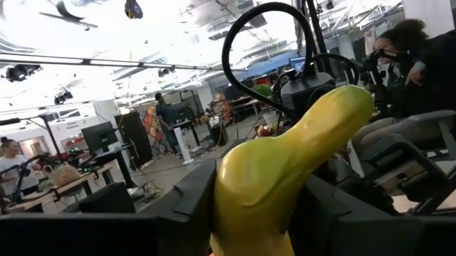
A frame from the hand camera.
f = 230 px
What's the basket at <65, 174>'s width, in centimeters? 23.0 cm.
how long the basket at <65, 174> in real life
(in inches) 13.5 in.
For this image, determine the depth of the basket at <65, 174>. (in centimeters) 296.9 cm.
